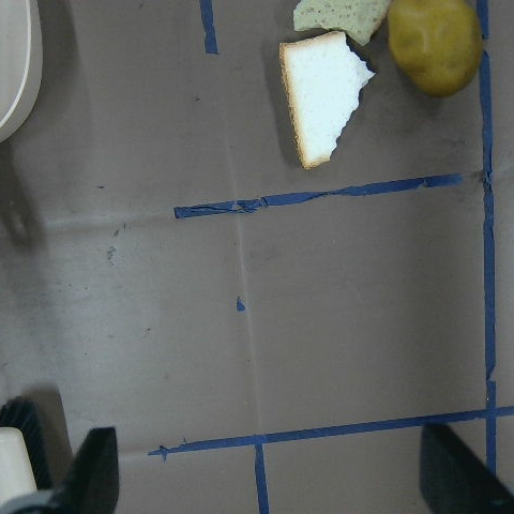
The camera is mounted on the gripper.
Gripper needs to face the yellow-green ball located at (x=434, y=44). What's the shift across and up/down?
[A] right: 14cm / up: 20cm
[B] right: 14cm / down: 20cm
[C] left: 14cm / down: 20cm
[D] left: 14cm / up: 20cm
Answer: A
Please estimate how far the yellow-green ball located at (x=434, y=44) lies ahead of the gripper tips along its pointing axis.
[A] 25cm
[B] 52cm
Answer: A
